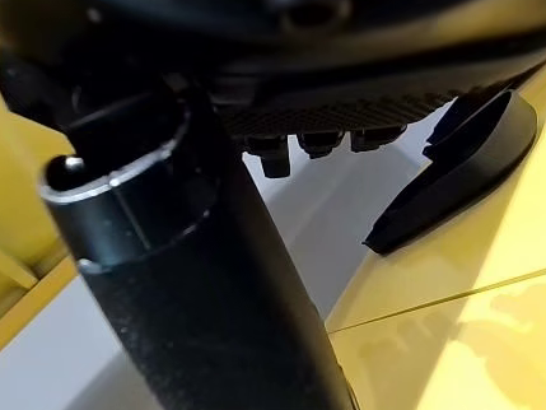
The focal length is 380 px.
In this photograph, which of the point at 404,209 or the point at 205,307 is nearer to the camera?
the point at 205,307

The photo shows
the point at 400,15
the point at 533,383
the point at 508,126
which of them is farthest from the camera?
the point at 508,126

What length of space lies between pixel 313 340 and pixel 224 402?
2.0 centimetres

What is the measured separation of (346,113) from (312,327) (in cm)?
4.1

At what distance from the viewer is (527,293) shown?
23.9 cm

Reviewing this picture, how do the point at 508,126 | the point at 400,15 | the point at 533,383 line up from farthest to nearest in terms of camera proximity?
the point at 508,126, the point at 533,383, the point at 400,15

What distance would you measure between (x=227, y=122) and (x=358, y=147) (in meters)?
0.053

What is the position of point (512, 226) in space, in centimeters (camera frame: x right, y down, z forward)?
(19.5, 1.8, 31.1)

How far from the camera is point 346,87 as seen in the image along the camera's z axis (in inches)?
2.44

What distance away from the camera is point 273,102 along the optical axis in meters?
0.063

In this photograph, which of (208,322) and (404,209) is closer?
(208,322)

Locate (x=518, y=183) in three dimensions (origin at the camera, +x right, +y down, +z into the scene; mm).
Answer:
(227, -19, 355)

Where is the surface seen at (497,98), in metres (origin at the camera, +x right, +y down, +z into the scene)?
(0.260, -0.122, 0.453)

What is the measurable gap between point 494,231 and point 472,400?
0.541 feet

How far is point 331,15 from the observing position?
0.051 meters

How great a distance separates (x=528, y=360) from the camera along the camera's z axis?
0.660 feet

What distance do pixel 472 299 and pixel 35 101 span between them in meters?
0.305

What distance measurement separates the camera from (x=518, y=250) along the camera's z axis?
280mm

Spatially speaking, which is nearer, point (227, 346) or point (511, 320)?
point (227, 346)

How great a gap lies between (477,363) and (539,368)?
4.4cm

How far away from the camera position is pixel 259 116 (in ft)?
0.223

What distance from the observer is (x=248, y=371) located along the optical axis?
6.4 centimetres

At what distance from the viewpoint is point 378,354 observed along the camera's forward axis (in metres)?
0.359
